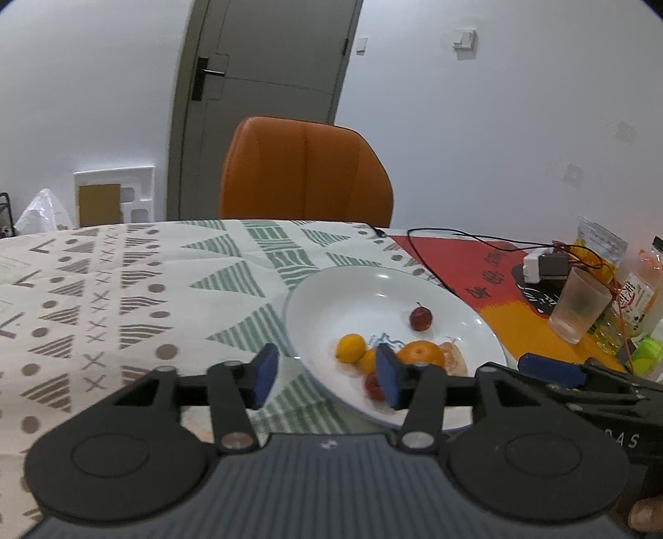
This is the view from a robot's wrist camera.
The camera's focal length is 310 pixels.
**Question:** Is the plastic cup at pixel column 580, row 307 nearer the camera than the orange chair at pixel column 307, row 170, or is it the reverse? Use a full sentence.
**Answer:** The nearer to the camera, of the plastic cup at pixel column 580, row 307 and the orange chair at pixel column 307, row 170, is the plastic cup.

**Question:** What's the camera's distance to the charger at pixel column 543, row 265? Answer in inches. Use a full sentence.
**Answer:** The charger at pixel column 543, row 265 appears at a camera distance of 19.8 inches.

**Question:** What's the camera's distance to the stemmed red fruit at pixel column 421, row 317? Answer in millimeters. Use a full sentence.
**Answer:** The stemmed red fruit at pixel column 421, row 317 appears at a camera distance of 305 millimeters.

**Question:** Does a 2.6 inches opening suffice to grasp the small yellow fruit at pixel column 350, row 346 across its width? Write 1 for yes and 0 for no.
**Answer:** 1

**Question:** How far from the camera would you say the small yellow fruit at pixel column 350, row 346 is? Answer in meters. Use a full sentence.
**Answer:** Along the camera's viewing axis, the small yellow fruit at pixel column 350, row 346 is 0.246 meters out.

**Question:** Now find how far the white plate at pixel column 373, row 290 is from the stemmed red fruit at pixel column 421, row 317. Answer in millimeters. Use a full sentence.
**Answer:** Taking depth into account, the stemmed red fruit at pixel column 421, row 317 and the white plate at pixel column 373, row 290 are 59 millimeters apart.

